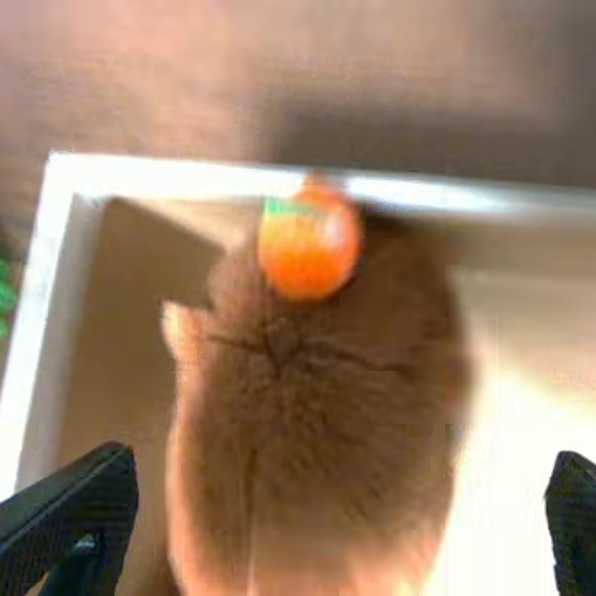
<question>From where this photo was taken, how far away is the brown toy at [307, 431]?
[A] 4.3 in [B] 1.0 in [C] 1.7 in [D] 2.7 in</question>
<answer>[A] 4.3 in</answer>
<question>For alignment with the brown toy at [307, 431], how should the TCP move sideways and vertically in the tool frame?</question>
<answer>0.2 in to the left, then 0.0 in up.</answer>
